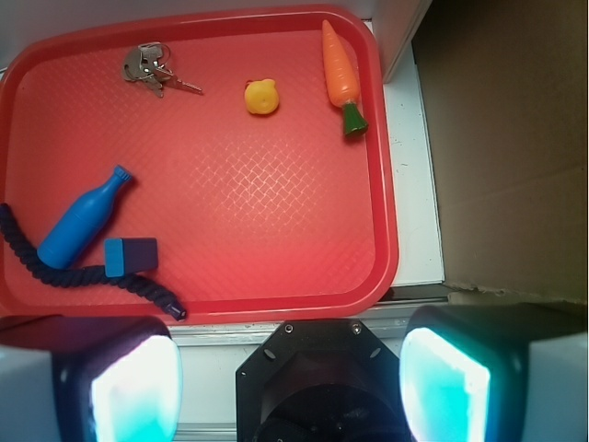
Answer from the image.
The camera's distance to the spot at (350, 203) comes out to 29.0 centimeters.
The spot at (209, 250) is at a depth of 28.9 centimeters.
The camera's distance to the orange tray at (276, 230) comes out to 28.9 centimeters.
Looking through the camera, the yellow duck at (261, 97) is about 28.6 centimeters away.
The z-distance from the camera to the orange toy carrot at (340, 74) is 27.6 centimeters.
